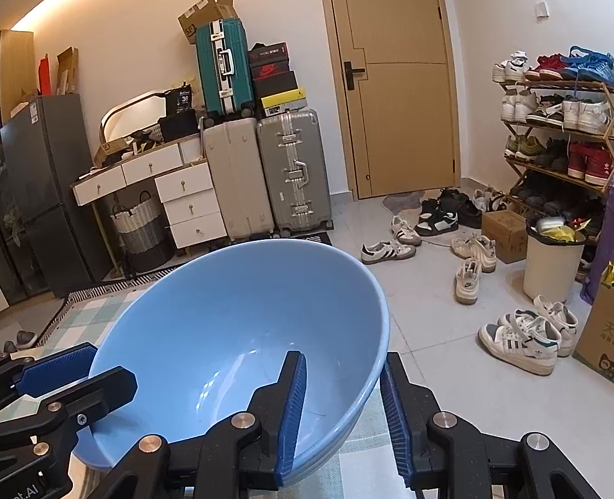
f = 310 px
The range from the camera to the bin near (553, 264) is 1.012 meters.
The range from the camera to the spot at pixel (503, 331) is 0.958 meters.
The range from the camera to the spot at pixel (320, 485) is 0.256 meters.
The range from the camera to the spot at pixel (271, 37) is 2.075 meters.
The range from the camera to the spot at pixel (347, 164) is 2.623 meters.
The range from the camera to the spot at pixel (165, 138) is 1.911 meters.
